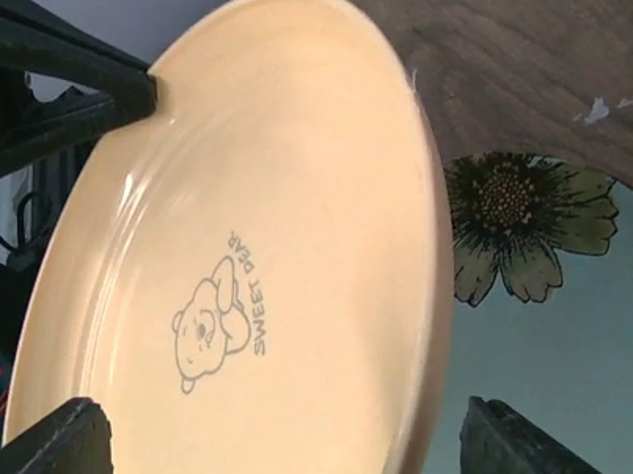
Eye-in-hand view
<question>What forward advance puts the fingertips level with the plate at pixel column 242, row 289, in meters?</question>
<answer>0.082 meters.</answer>
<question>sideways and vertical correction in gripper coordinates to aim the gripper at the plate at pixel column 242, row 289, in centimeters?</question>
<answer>Left 1.3 centimeters, down 2.5 centimeters.</answer>
